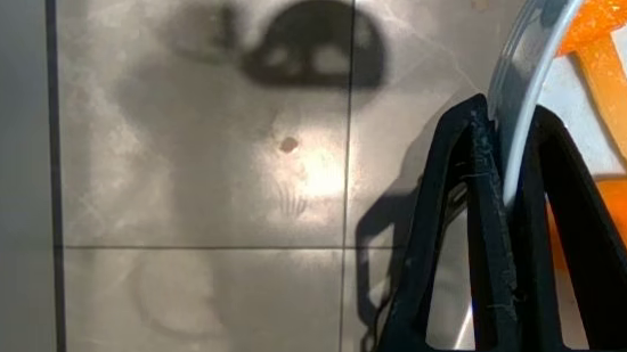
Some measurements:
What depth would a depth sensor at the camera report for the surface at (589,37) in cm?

Approx. 12.1 cm.

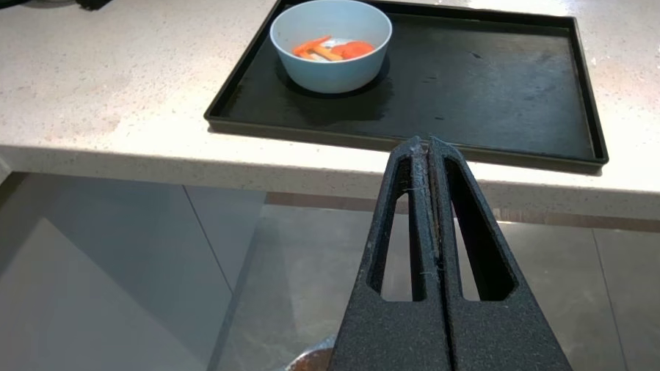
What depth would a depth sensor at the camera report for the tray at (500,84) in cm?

Approx. 47.9 cm.

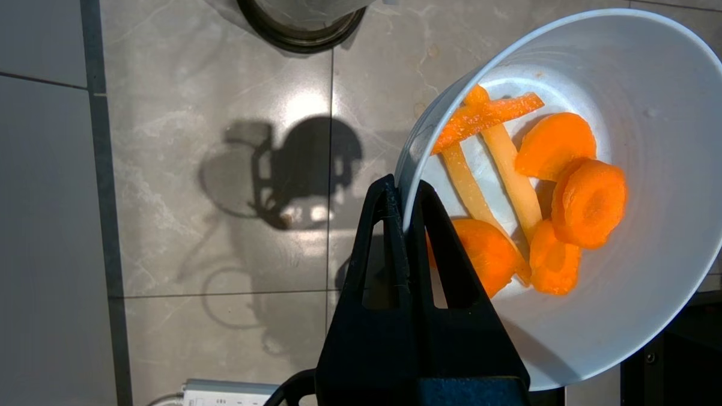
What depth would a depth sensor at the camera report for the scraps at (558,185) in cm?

Approx. 14.3 cm.

